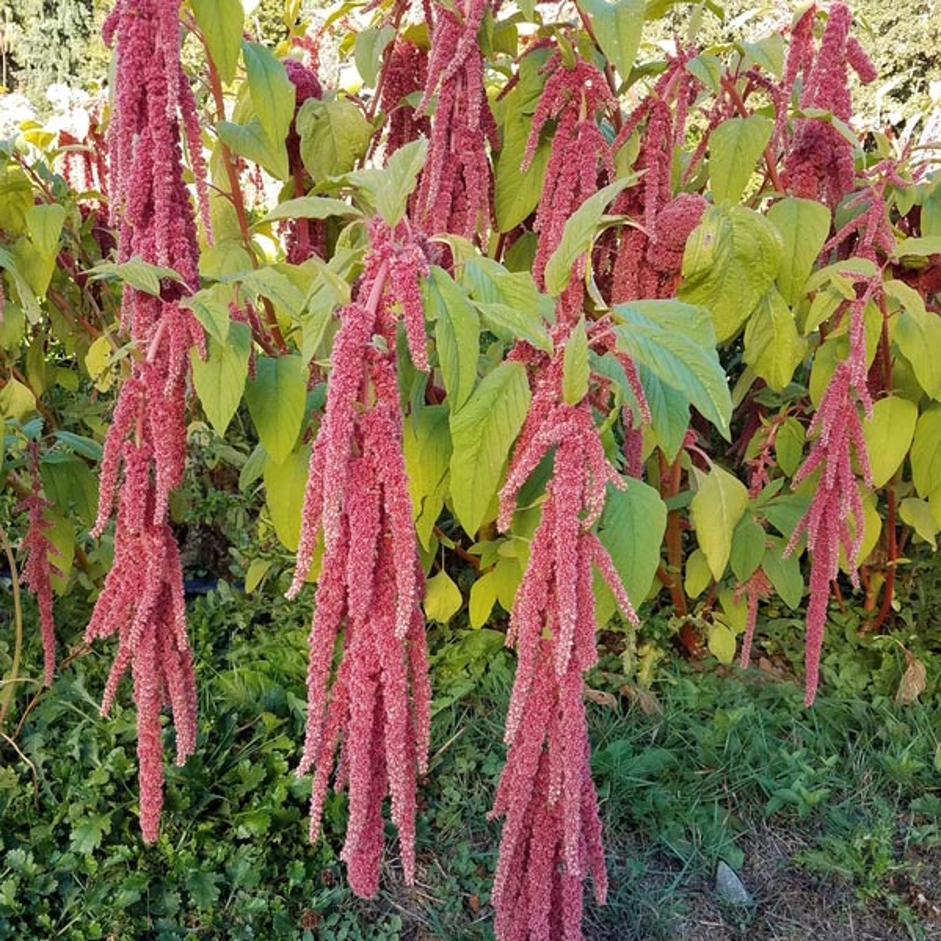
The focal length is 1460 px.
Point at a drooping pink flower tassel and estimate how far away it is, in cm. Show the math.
Position in the image: (369, 573)
Edges: (364, 893), (378, 220)
Size in the image = sqrt((378 - 364)^2 + (893 - 220)^2) = 673 px
Actual size: about 50.6 cm
Depth = focal length * actual size / size in the image = 1460 * 50.6 / 673 = 109.8 cm
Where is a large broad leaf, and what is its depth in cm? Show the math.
Position in the image: (485, 441)
Edges: (465, 530), (510, 363)
Size in the image = sqrt((510 - 465)^2 + (530 - 363)^2) = 173 px
Actual size: about 14.6 cm
Depth = focal length * actual size / size in the image = 1460 * 14.6 / 173 = 123.2 cm
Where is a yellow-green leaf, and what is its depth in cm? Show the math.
Position in the image: (717, 516)
Edges: (714, 577), (720, 468)
Size in the image = sqrt((720 - 714)^2 + (577 - 468)^2) = 109 px
Actual size: about 12.7 cm
Depth = focal length * actual size / size in the image = 1460 * 12.7 / 109 = 170.1 cm
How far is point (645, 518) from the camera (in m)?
1.339
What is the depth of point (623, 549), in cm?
133.6
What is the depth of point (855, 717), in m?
1.989
